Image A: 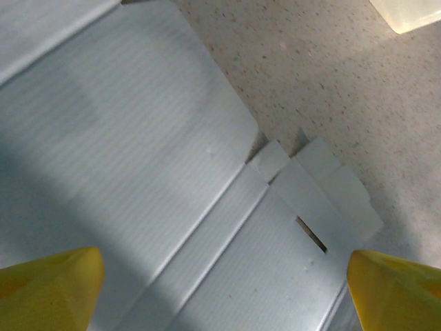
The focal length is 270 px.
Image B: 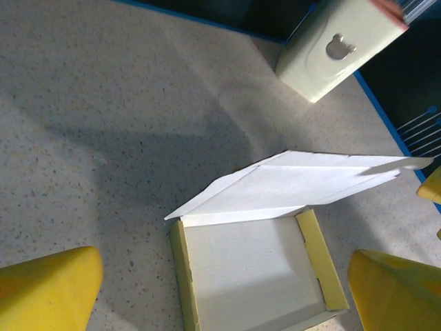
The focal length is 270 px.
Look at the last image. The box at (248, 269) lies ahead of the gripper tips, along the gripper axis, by 16.0 centimeters.
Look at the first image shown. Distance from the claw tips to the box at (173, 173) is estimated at 9.7 centimeters.
